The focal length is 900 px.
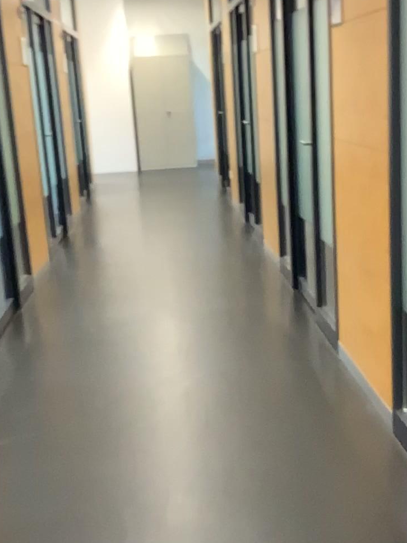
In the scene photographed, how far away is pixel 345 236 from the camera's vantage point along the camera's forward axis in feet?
12.7

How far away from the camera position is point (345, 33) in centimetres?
363

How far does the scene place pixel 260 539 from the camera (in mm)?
2718

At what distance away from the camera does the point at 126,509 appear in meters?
2.98

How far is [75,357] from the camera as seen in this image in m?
4.74

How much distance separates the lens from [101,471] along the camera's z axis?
3300mm

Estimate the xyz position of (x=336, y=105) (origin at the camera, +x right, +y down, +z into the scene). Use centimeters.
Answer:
(56, -69, 379)

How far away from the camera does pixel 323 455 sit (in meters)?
3.32

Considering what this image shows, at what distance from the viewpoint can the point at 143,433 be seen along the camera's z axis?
364 cm

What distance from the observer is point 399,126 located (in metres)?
3.04

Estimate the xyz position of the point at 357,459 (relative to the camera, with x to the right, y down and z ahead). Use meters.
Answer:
(0.56, 0.68, 3.26)

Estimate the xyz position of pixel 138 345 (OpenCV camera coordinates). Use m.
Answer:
(-0.35, 0.40, 4.87)
